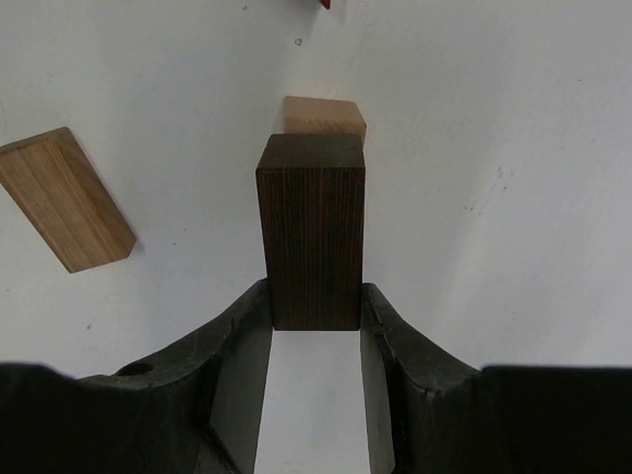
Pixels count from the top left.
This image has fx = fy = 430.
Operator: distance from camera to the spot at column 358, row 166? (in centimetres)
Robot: 11.7 cm.
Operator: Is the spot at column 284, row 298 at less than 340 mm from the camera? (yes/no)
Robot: Yes.
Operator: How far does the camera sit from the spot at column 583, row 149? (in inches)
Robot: 7.8 in.
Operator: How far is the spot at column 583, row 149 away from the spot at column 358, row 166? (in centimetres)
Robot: 14.2 cm.
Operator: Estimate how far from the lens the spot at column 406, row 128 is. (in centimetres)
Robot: 18.7 cm.
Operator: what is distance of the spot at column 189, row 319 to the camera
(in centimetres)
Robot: 23.8 cm.
